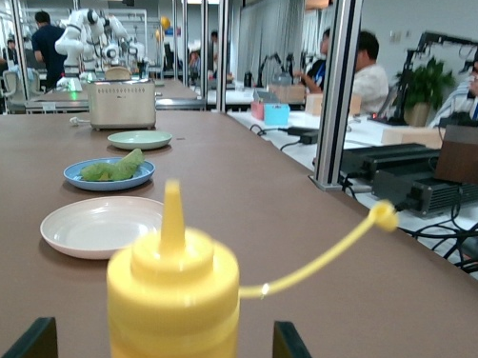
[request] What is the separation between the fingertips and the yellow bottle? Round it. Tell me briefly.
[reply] Approximately 3 cm.
